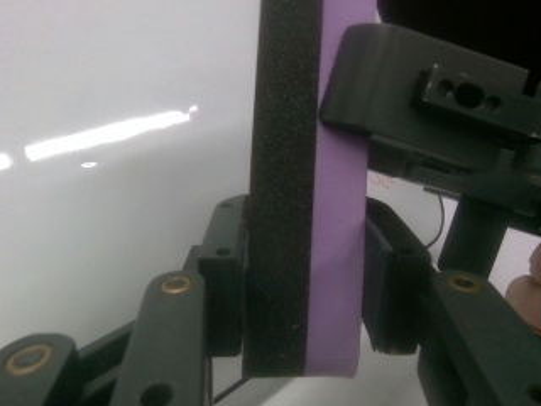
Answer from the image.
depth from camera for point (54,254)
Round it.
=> That's 15 centimetres.
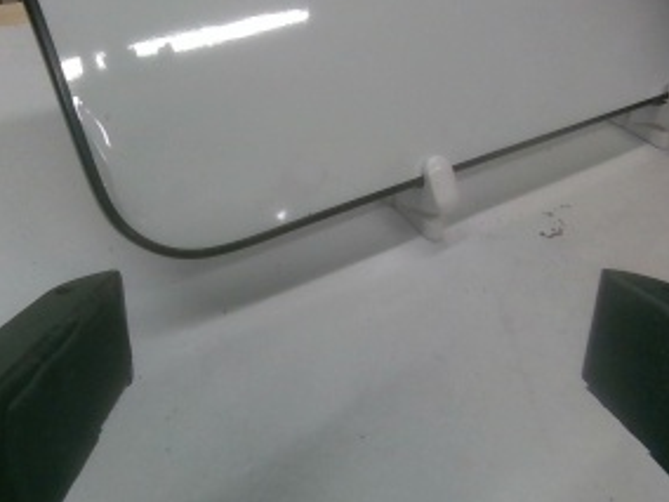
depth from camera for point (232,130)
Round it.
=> That's 17 centimetres.
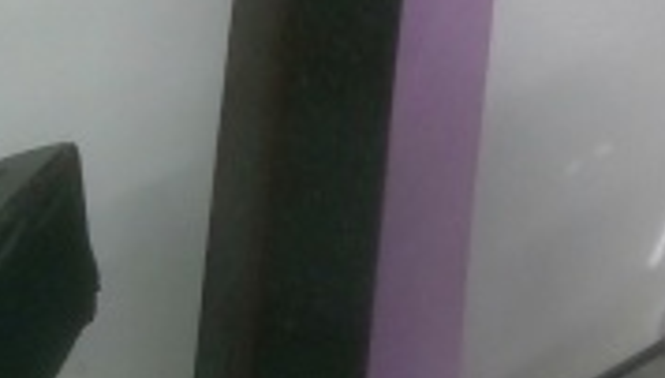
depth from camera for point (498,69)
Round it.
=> That's 16 centimetres.
